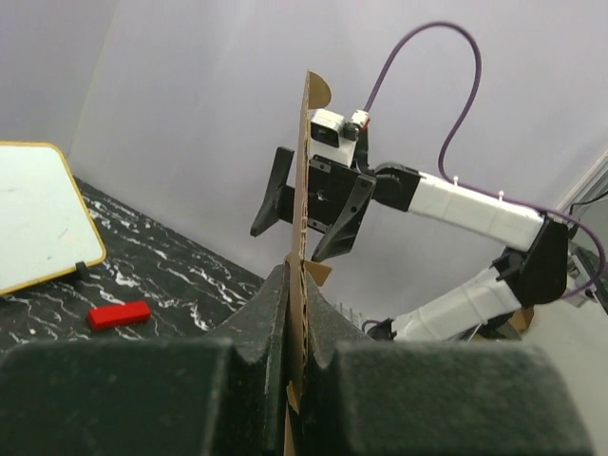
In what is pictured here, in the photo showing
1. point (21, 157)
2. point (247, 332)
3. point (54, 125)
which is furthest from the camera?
point (54, 125)

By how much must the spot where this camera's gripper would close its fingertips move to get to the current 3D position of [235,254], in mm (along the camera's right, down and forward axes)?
(-150, 39, 765)

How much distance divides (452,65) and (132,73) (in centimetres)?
67.0

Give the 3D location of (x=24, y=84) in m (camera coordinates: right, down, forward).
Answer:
(-0.489, -0.262, 0.659)

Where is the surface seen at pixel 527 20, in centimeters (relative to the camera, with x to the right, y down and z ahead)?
(42.8, -38.9, 68.2)

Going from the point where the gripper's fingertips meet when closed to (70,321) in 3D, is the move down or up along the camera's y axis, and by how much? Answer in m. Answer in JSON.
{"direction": "down", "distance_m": 0.108}

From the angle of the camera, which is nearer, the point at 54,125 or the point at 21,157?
the point at 21,157

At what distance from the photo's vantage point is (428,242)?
86.0 centimetres

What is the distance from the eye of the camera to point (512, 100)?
0.734m

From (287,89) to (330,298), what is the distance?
0.509 meters

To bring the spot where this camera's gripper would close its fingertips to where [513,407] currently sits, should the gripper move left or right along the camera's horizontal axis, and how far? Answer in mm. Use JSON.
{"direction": "right", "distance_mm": 19}

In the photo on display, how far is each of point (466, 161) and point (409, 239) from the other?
0.687 feet

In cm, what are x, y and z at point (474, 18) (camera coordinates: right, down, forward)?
(33.3, -39.8, 69.1)

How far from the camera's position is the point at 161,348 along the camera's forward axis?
33mm

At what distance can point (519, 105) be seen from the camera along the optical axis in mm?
736

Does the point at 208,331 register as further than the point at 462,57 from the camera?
No

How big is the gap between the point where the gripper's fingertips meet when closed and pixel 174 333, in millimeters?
502

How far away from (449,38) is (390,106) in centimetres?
16.2

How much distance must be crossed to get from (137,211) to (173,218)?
84 millimetres

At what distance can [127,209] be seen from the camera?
0.830m

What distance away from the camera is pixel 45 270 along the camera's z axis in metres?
0.524

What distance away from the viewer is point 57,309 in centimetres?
51.8

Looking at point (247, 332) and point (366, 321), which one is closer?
point (247, 332)

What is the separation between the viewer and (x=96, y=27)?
2.463 ft

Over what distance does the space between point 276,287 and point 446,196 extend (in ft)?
1.525

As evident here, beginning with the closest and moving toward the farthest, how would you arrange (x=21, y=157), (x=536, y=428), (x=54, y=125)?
(x=536, y=428) → (x=21, y=157) → (x=54, y=125)

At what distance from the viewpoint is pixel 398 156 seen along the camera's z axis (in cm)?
79.8
